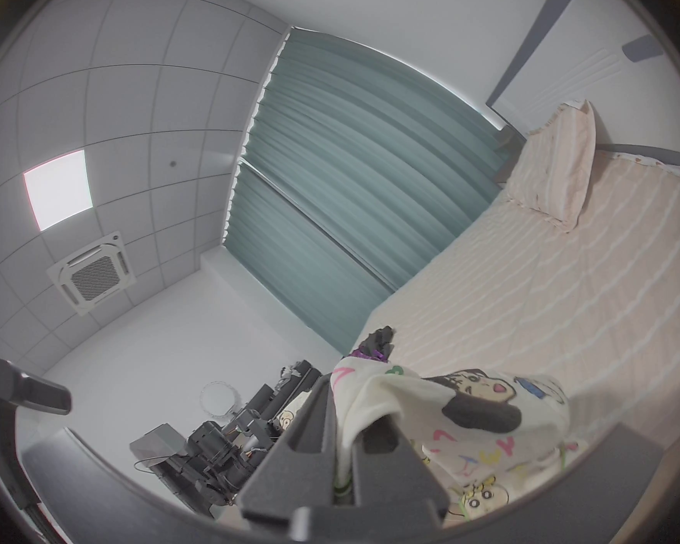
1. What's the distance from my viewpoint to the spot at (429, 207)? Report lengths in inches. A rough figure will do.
Approximately 63 in
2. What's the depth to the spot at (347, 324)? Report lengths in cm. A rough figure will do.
Approximately 269 cm
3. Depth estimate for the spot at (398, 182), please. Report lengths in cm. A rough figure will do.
Approximately 163 cm
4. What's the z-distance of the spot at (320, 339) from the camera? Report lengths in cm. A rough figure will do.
Approximately 307 cm
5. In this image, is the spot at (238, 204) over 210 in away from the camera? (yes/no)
No
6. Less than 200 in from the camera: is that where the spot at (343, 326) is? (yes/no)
Yes
